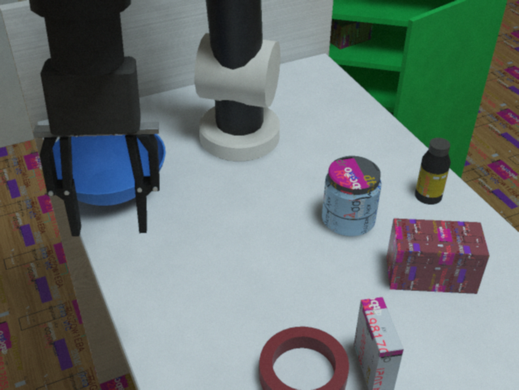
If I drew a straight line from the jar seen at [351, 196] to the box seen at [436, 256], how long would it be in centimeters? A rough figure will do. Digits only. 15
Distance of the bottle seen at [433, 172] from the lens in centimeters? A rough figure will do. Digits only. 102
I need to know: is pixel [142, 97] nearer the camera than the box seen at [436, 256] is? no
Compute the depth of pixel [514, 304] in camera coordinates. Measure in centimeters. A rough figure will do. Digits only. 91
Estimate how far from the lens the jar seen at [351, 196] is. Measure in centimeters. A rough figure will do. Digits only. 95
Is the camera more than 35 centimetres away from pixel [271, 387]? yes
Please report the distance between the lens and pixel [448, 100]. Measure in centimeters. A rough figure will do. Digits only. 196
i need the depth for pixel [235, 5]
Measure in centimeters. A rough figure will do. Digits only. 96
